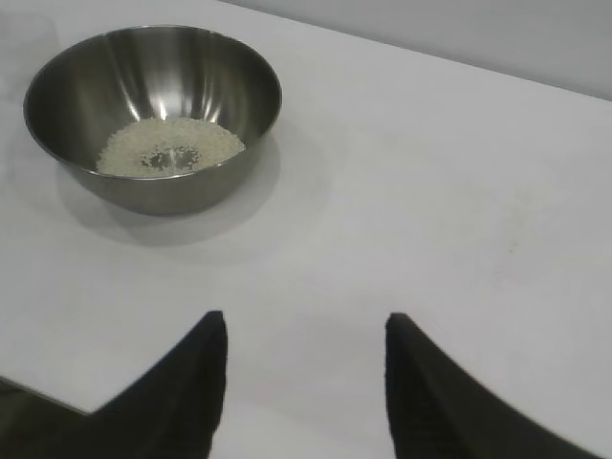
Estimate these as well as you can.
Q: Find the true width of the steel bowl. Use cm. A rough figure will do. Number only.
A: 21
Q: How far does the camera sit from the steel bowl, in cm? A rough figure will do. Number only.
A: 51
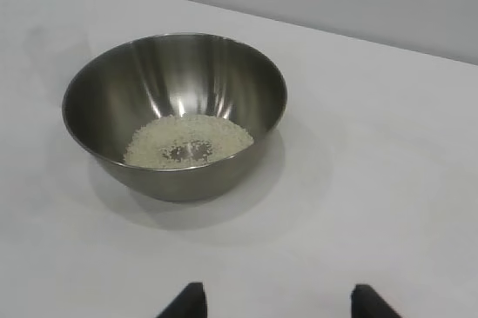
Q: How far does the camera sit from the steel bowl, in cm? A rough figure will do. Number only.
A: 54
